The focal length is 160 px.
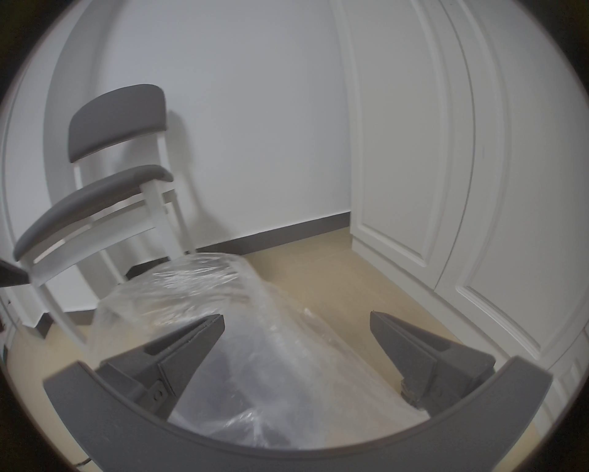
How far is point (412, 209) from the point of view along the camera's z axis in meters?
0.357

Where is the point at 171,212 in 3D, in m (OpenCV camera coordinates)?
(-0.516, -0.103, 0.564)

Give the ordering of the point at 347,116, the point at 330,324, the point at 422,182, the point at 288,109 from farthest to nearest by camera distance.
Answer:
the point at 347,116 > the point at 288,109 > the point at 330,324 > the point at 422,182

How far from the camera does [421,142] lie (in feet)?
0.897

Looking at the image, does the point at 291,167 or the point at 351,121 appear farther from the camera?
the point at 291,167

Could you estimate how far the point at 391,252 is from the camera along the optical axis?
1.519ft

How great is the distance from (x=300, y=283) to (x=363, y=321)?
0.247 meters

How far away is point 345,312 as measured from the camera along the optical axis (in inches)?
16.79

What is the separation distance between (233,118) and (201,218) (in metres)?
0.432

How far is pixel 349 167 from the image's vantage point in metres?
0.772

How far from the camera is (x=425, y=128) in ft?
0.811

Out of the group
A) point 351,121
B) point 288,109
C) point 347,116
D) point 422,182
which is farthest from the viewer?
point 347,116

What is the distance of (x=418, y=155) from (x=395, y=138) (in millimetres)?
84

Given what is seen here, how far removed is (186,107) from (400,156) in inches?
29.60

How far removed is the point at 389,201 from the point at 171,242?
0.540 meters

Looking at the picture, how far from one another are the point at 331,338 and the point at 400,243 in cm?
33.4

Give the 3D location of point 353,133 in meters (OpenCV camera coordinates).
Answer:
(0.203, -0.354, 0.470)

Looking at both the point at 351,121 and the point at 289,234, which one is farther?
the point at 289,234

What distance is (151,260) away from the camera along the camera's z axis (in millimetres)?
596

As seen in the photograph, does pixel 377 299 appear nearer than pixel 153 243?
Yes

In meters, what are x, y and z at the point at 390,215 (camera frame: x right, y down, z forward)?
(0.292, -0.064, 0.437)

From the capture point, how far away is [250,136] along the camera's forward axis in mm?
567

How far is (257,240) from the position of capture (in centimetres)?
75.8
